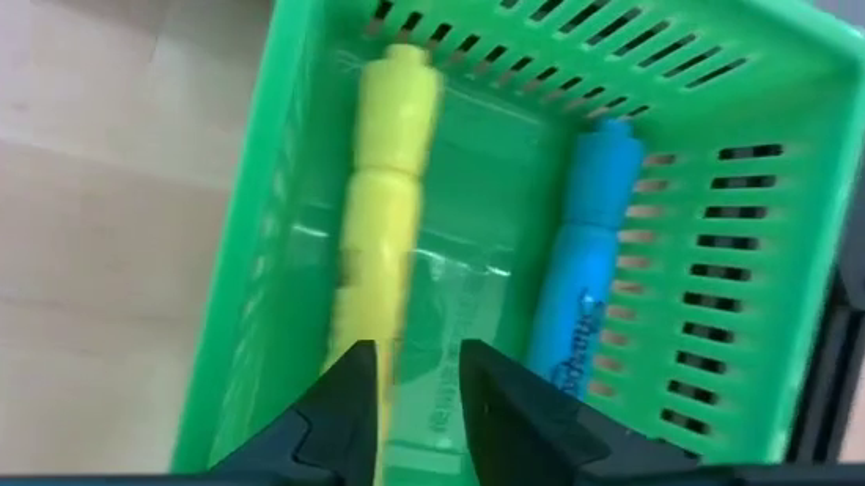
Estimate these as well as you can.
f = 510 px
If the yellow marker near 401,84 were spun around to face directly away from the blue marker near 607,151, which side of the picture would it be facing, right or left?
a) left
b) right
a
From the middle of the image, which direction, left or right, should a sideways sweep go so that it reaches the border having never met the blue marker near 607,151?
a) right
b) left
b
